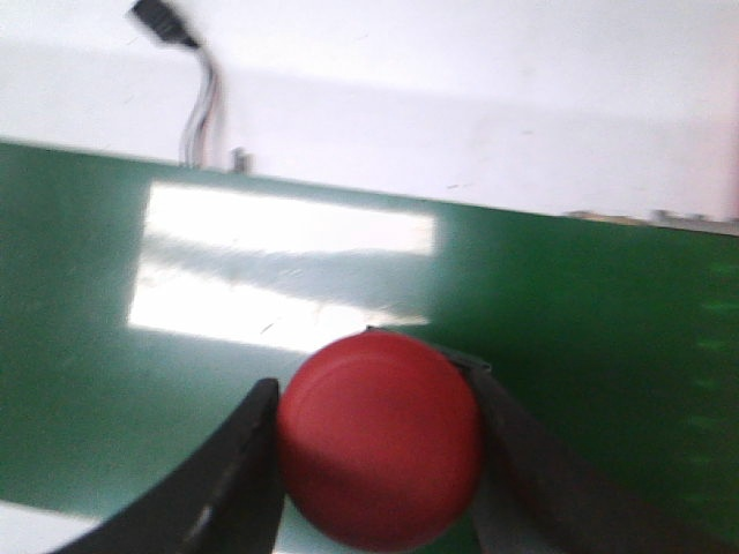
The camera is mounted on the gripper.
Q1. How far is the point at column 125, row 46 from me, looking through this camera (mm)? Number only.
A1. 334

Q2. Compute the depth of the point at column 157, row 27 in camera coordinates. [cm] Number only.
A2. 32.6

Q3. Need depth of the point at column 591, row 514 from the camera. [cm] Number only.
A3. 6.6

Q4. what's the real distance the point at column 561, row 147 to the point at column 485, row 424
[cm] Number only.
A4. 24.6

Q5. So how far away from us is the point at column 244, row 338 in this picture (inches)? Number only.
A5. 9.4

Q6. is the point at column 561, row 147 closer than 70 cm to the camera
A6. yes

